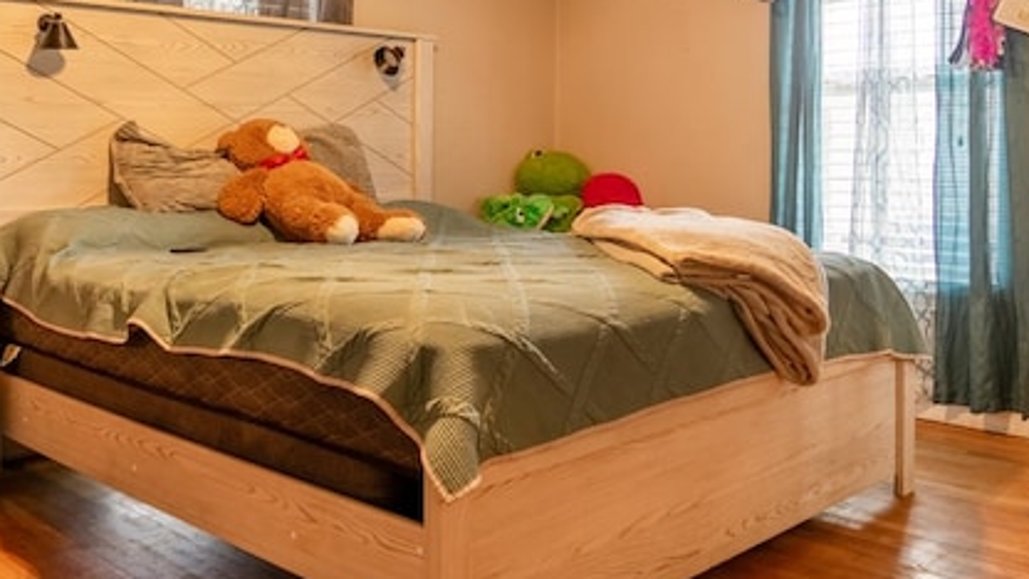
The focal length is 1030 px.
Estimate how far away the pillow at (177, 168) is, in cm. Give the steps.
Edges: (110, 137), (231, 177)
True size ~ 40.5 cm
Apparent size = sqrt((231 - 110)**2 + (177 - 137)**2) = 127 px
Distance = focal length * true size / apparent size = 1030 * 40.5 / 127 = 328.5 cm
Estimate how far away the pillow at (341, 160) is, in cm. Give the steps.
Edges: (297, 129), (372, 178)
True size ~ 32.2 cm
Apparent size = sqrt((372 - 297)**2 + (178 - 129)**2) = 90 px
Distance = focal length * true size / apparent size = 1030 * 32.2 / 90 = 368.5 cm
